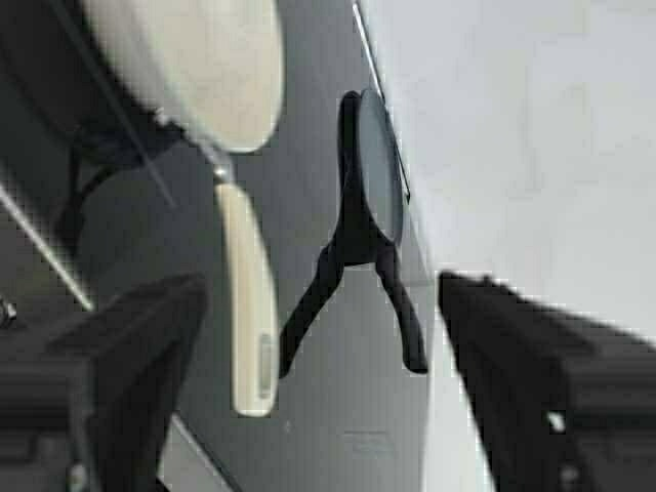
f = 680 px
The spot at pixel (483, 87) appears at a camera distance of 89.9 centimeters.
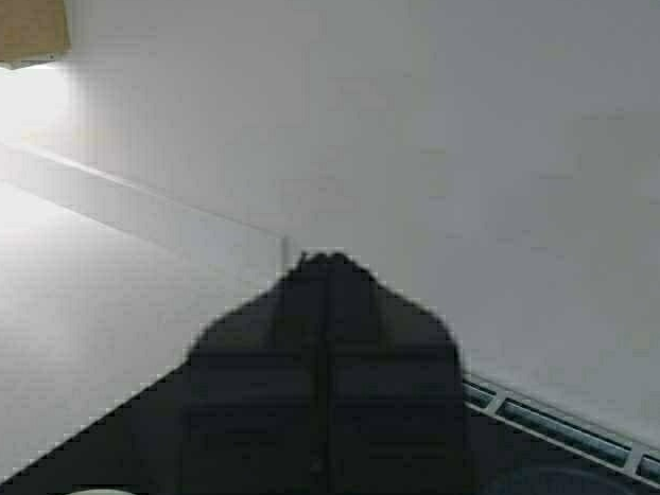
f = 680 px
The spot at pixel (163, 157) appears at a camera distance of 111.0 centimeters.
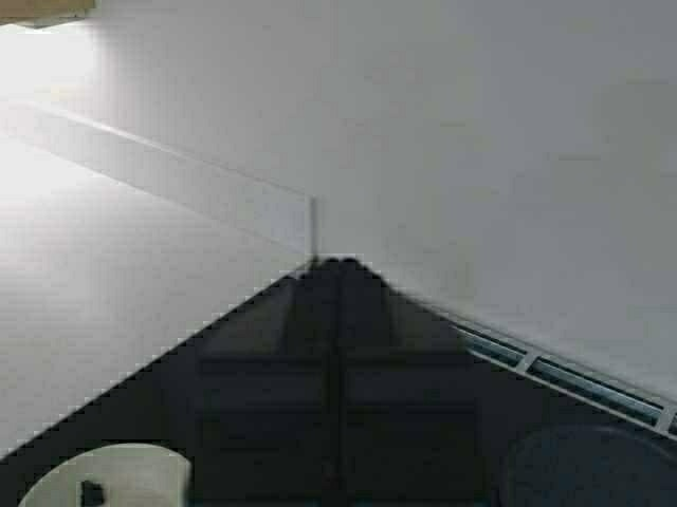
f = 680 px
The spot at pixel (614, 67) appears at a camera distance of 67.6 centimeters.
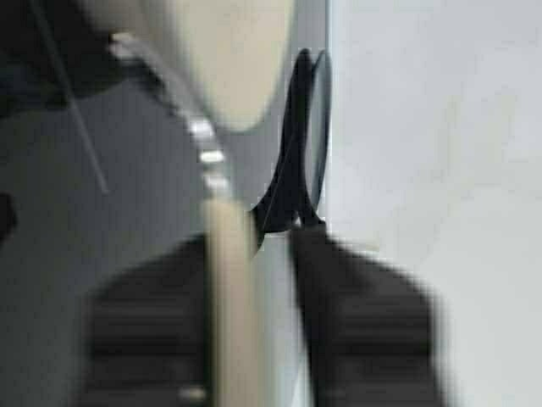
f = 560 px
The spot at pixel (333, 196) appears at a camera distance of 92.2 centimeters.
